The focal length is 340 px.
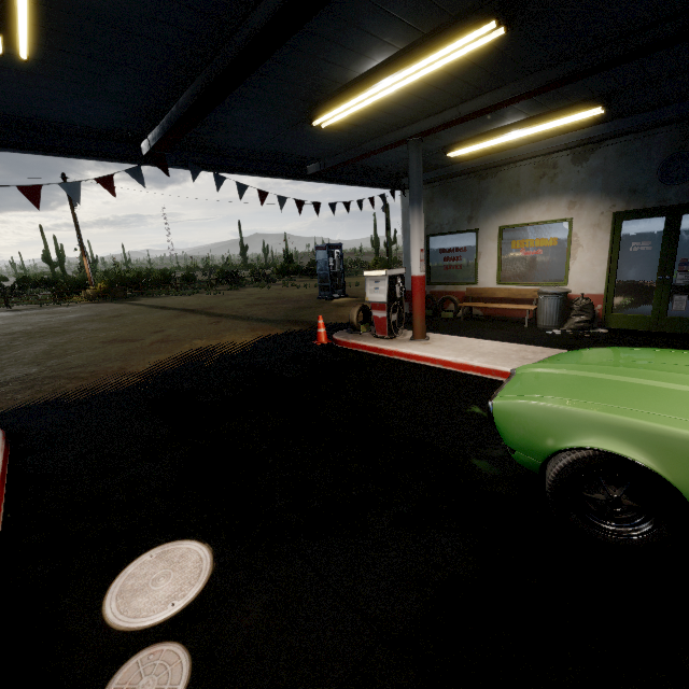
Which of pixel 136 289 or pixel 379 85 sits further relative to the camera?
pixel 136 289

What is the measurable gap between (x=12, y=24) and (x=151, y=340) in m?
8.46

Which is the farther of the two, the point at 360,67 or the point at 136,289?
the point at 136,289

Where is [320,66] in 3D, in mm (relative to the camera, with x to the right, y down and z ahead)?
(-292, -3354, 4152)

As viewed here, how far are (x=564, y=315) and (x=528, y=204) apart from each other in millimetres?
2936

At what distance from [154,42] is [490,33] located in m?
3.40

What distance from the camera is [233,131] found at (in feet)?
19.6

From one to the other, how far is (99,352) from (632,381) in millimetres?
11073

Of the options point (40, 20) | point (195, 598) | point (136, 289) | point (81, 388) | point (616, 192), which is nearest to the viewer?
point (195, 598)

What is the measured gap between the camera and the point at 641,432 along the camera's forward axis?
6.77ft

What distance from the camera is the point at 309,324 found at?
37.0 feet

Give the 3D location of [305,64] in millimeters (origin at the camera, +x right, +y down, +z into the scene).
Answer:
(-466, -3323, 4082)

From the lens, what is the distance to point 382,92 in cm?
455

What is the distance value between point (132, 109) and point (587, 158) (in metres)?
8.78

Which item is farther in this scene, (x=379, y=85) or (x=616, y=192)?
(x=616, y=192)

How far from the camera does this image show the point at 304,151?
7355 mm

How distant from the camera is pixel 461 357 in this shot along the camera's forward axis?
19.7 feet

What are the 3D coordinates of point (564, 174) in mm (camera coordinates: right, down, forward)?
(5068, -3903, 7930)

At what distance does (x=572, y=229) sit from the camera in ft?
26.4

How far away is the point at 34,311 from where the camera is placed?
19156 millimetres

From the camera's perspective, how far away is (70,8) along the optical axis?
9.70 feet

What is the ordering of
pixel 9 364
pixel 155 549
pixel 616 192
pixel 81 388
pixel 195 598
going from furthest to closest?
pixel 9 364, pixel 616 192, pixel 81 388, pixel 155 549, pixel 195 598

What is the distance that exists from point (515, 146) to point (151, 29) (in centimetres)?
798
